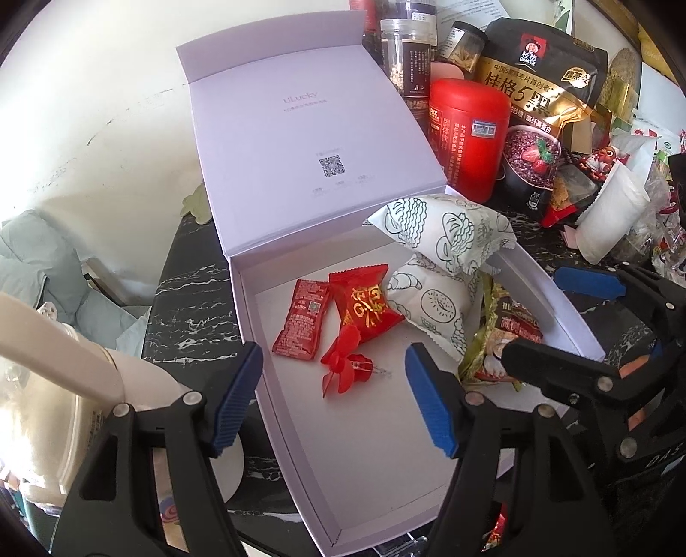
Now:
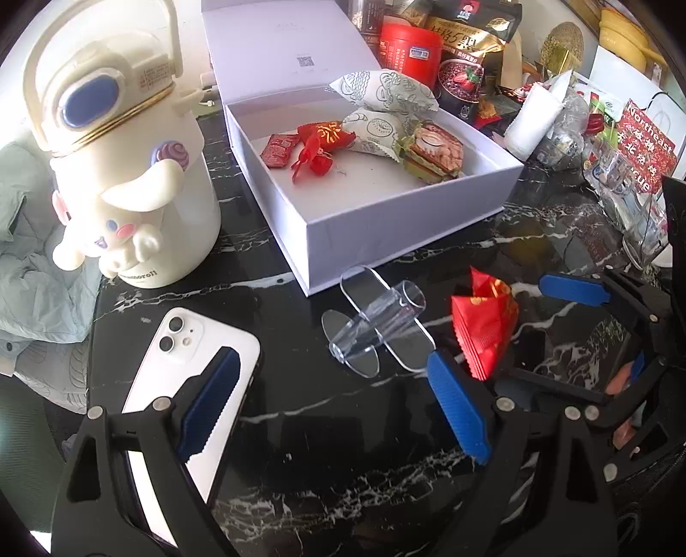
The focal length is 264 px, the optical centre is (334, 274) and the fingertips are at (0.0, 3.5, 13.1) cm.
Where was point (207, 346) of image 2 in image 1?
out of view
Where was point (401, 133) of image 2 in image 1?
[466, 314]
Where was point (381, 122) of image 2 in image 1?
[441, 298]
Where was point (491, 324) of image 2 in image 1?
out of view
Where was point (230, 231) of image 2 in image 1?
[256, 452]
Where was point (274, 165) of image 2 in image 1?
[299, 357]
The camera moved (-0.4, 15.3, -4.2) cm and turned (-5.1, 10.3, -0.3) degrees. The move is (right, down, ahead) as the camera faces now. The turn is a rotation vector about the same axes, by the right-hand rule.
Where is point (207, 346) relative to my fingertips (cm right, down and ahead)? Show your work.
Same point in image 1: out of view, so can't triangulate
Depth by eye ≈ 13.6 cm
Right of the camera ≈ -7.4 cm
Down from the camera ≈ 4.2 cm
Offset = (right, down, depth) - fingertips = (-7.4, 4.2, 13.6) - (0.0, 3.5, 13.1) = (-7.4, 0.7, 0.5) cm
Between the fingers? no
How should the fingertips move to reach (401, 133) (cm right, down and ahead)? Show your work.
Same point in image 1: (466, 314)
Lens distortion: too large to triangulate
Depth by eye ≈ 22.9 cm
Right of the camera ≈ 6.6 cm
Down from the camera ≈ -14.0 cm
Offset = (right, down, depth) - fingertips = (6.6, -14.0, 22.9) - (0.0, 3.5, 13.1) = (6.6, -17.5, 9.8) cm
Between the fingers? no
